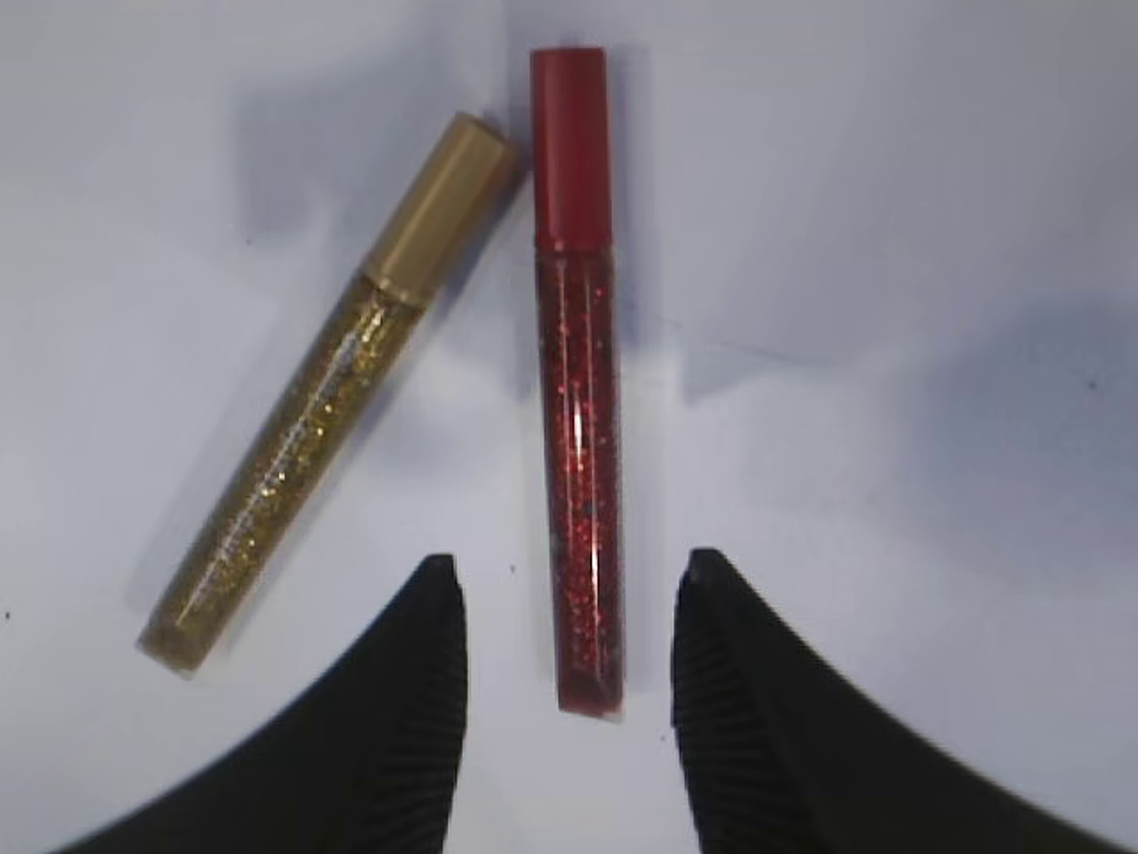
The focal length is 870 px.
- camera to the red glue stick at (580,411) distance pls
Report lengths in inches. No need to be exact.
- About 6 in from the camera.
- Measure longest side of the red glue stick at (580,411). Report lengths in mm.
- Looks like 129 mm.
